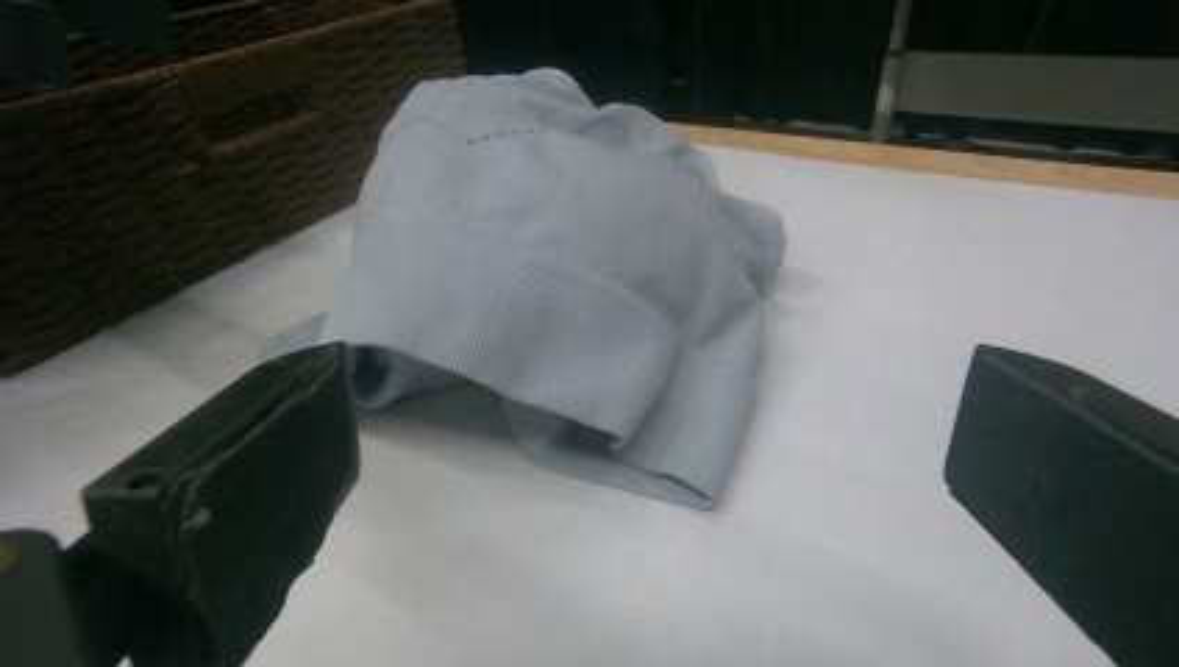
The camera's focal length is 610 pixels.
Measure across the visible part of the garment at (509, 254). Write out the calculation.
Real span ≈ 17.3 cm
Edge pixels: (358, 206), (763, 337)
Apparent span = sqrt((763 - 358)^2 + (337 - 206)^2) = 426 px
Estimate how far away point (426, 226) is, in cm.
21.3
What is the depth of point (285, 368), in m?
0.079
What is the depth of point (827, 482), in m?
0.215
